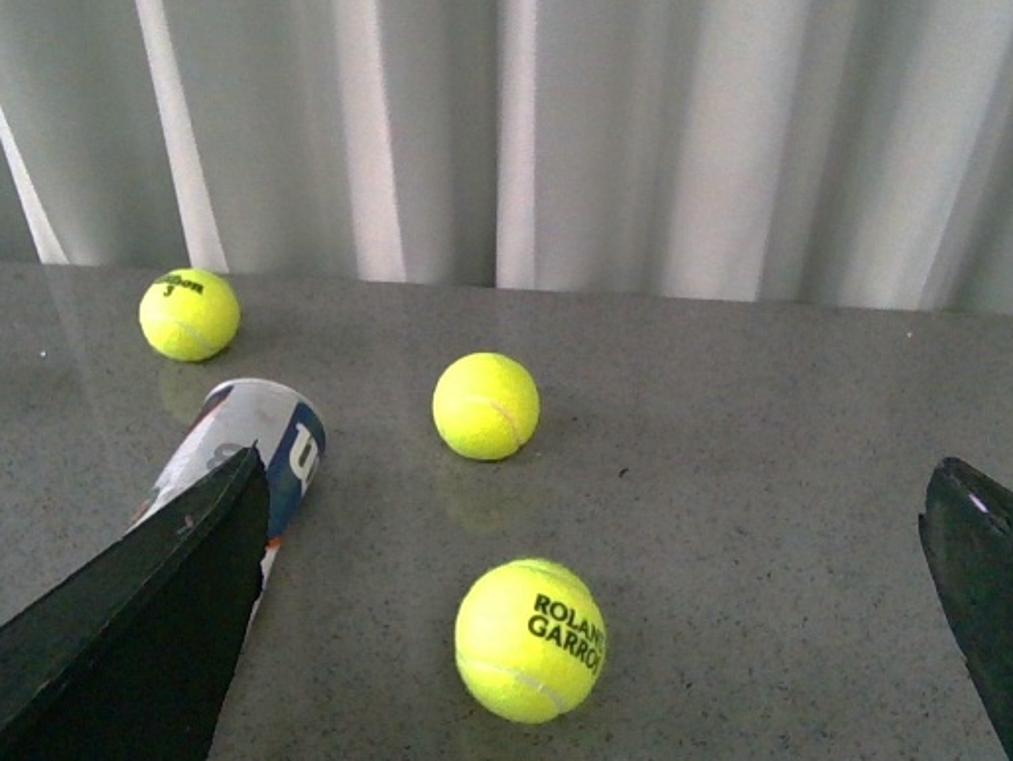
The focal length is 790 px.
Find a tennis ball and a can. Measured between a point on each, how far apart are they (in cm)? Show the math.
Tennis ball: pixel (529, 620), depth: about 32.8 cm
Can: pixel (267, 416), depth: about 43.3 cm
Difference in the image plane: about 15.9 cm
Depth difference = 43.3 - 32.8 = 10.5 cm
Straight-line distance = sqrt(difference in the image plane^2 + depth difference^2) = sqrt(15.9^2 + 10.5^2) = 19.1 cm
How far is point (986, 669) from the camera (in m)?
0.088
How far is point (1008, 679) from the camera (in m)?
0.084
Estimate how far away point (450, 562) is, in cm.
43.3
